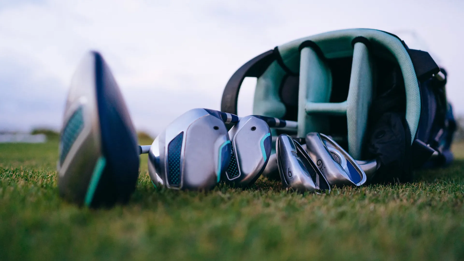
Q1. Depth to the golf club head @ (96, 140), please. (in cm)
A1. about 26.7 centimeters

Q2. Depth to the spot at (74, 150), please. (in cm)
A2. about 27.5 centimeters

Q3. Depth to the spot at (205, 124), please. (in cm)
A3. about 36.2 centimeters

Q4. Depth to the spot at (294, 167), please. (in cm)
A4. about 38.0 centimeters

